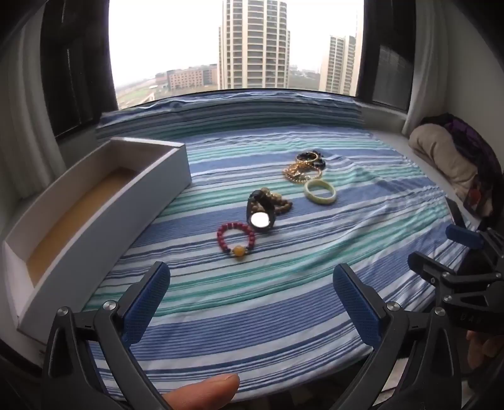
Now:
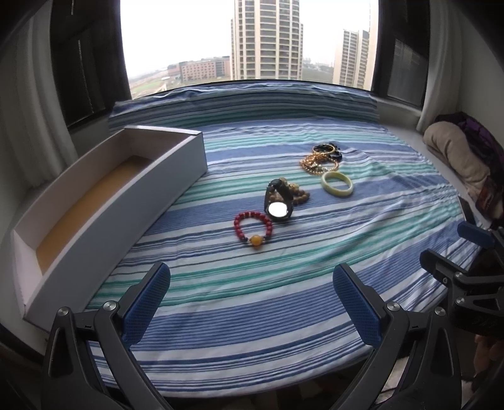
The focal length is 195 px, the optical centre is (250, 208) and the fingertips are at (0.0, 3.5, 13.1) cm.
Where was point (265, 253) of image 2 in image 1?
[248, 264]
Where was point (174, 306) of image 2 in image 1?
[161, 316]
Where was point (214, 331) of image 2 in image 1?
[200, 341]
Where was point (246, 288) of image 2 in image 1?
[231, 298]
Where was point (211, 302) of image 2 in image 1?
[196, 312]
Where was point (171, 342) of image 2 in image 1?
[159, 352]
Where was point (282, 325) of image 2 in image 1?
[266, 334]
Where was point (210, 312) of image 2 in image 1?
[196, 322]
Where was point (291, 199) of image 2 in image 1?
[273, 209]
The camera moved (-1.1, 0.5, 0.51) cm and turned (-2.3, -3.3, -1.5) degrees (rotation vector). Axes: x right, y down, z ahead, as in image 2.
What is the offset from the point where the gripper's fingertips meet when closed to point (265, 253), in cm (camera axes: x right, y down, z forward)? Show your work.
Same point in image 1: (248, 264)
Lens distortion: small
Without the rotation = (248, 264) rotated by (2.3, 3.3, 1.5) degrees = (258, 256)
Parallax in x = 258 − 265 = -7 px, too small to triangulate
Depth ≈ 29.7 cm
Right of the camera = (x − centre x) × depth / focal length = (265 − 250) × 29.7 / 195 = 2.3 cm
Down from the camera = (y − centre y) × depth / focal length = (253 − 208) × 29.7 / 195 = 6.9 cm
Offset = (right, down, depth) − fingertips = (2.3, 6.9, 29.7) − (0.0, 3.5, 13.1) = (2.3, 3.4, 16.6) cm
Between the fingers? no
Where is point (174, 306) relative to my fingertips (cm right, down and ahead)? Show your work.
Same point in image 1: (161, 316)
Lens distortion: too large to triangulate
Depth ≈ 23.3 cm
Right of the camera ≈ -10.6 cm
Down from the camera ≈ 13.6 cm
Offset = (right, down, depth) − fingertips = (-10.6, 13.6, 23.3) − (0.0, 3.5, 13.1) = (-10.6, 10.1, 10.2) cm
Between the fingers? no
